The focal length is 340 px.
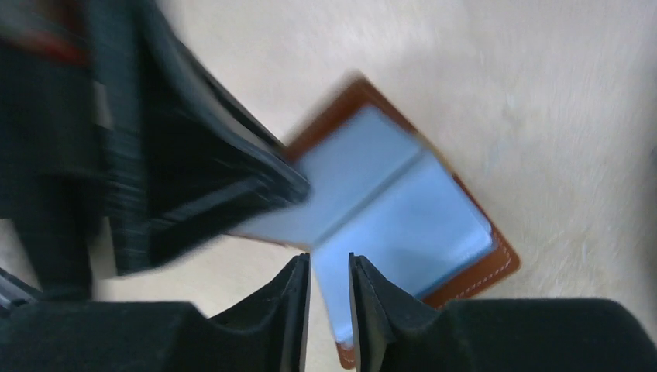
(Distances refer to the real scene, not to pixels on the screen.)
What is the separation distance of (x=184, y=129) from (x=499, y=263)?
0.431 ft

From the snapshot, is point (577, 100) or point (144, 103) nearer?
point (144, 103)

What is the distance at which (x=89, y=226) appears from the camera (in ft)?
0.283

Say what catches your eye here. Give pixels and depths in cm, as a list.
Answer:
- pockets (418, 209): 17.3 cm

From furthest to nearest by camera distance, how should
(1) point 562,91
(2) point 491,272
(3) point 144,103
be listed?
(1) point 562,91
(2) point 491,272
(3) point 144,103

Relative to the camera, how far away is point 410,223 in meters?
0.174

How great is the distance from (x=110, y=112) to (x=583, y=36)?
0.197m

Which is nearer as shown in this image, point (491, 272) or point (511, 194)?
point (491, 272)

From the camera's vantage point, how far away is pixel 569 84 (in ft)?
0.532

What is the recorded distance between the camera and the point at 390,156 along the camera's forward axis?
16.9 centimetres

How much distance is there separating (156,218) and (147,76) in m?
0.051

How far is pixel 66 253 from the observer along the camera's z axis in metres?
0.085

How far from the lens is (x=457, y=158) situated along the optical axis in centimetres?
18.5

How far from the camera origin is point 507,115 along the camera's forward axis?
0.174m

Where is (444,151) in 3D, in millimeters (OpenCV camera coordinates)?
(61, -22, 187)

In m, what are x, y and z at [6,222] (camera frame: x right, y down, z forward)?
(-0.070, 0.007, 0.071)

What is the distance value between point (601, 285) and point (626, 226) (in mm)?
31

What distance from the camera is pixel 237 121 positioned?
0.386 ft
